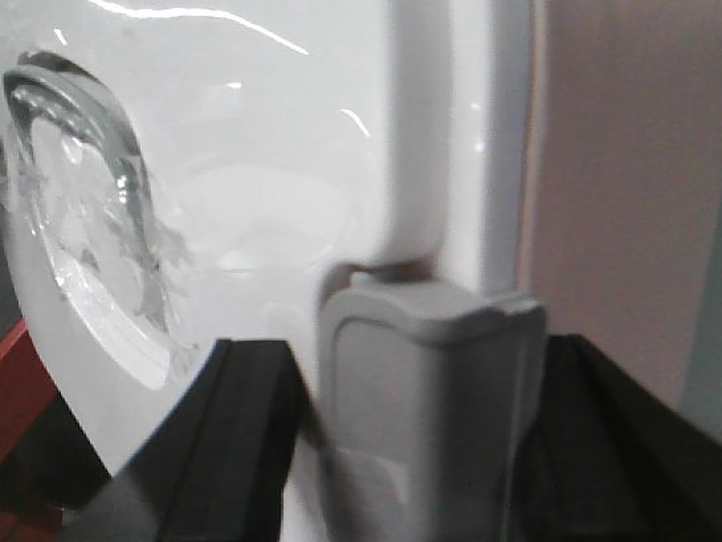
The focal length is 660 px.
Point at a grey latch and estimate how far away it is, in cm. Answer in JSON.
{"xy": [432, 384], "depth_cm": 8.3}
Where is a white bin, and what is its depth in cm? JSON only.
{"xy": [261, 80], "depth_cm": 10.8}
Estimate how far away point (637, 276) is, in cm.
12.5
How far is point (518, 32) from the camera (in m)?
0.085
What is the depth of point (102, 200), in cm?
17.5
